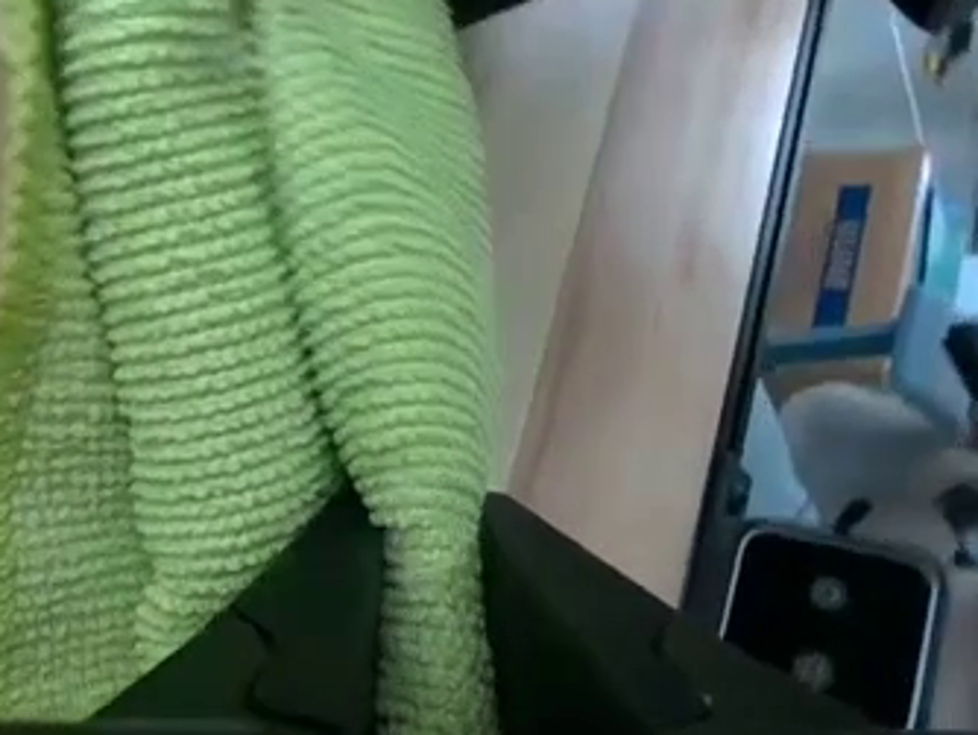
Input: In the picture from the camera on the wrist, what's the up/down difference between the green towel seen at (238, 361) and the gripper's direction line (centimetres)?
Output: up by 2.5
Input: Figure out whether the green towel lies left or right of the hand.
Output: left
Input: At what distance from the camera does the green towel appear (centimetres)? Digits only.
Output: 9.2
